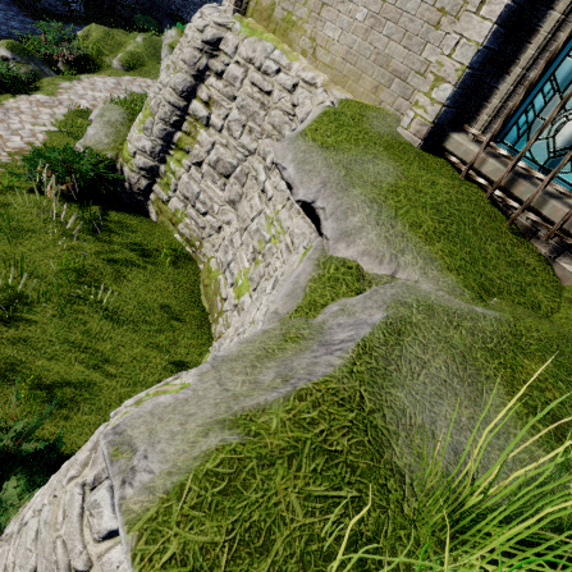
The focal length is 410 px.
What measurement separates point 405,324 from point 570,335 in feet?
5.96

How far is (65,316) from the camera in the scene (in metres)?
6.68

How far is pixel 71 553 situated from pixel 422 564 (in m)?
1.91

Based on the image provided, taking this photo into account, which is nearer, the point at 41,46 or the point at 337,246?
the point at 337,246

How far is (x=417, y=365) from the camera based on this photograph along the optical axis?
2.68m

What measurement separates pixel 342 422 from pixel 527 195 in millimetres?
4290

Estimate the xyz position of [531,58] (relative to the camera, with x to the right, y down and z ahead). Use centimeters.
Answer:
(280, -261, 467)

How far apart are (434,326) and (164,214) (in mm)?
7632

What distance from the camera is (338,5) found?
6.24 metres

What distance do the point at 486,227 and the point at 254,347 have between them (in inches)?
133

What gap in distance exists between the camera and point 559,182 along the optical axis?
4964 millimetres

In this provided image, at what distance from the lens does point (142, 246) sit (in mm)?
8461

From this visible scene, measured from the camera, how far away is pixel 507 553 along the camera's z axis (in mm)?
1999

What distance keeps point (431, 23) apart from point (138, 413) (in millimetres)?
5911

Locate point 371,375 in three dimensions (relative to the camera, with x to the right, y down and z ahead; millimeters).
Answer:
(486, 507, 2416)

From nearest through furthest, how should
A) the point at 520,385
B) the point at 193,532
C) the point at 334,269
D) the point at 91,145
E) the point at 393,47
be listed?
the point at 193,532 → the point at 520,385 → the point at 334,269 → the point at 393,47 → the point at 91,145

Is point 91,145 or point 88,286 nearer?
point 88,286

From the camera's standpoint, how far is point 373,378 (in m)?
2.41

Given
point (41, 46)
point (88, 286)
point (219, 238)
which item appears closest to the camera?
point (88, 286)

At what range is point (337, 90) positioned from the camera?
6513 millimetres

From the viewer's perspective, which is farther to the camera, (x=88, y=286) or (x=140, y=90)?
(x=140, y=90)

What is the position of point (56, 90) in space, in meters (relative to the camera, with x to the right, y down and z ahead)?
(-7.95, -6.80, 13.41)

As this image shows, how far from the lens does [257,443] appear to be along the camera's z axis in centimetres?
188
